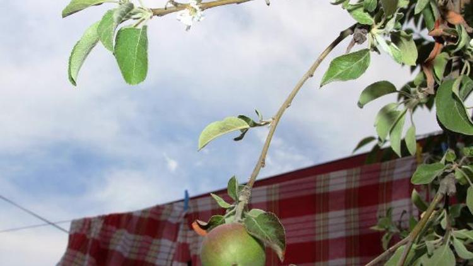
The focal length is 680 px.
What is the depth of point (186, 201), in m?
1.842
